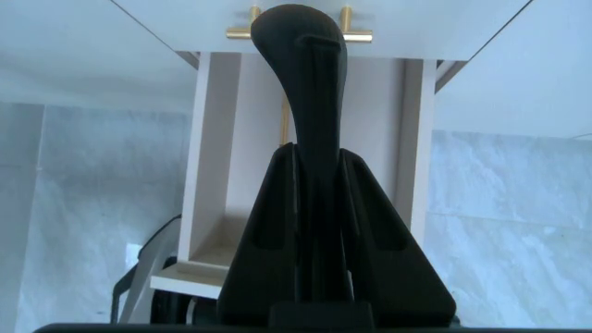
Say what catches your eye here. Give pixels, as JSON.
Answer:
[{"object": "black utensil", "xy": [298, 55]}]

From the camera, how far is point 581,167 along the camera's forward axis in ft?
2.758

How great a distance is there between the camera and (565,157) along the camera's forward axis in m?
0.844

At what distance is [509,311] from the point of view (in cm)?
88.6

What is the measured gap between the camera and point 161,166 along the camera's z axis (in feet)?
3.416

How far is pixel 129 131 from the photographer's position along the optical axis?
1.055m

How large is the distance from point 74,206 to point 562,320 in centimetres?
160.8

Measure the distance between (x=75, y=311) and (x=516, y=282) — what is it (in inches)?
58.09

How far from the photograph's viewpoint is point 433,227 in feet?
2.970

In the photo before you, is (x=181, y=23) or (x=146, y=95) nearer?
(x=181, y=23)

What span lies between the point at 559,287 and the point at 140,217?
1325 mm

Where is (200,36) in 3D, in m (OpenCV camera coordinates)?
(-0.115, -0.158, 0.369)

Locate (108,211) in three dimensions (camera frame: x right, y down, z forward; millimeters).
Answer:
(-657, 160, 1068)

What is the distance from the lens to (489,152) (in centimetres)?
87.3

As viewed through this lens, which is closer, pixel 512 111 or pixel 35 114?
pixel 512 111

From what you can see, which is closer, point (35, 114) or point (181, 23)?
point (181, 23)

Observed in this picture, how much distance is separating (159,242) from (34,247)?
674mm

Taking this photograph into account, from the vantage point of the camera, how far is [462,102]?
54.7 centimetres
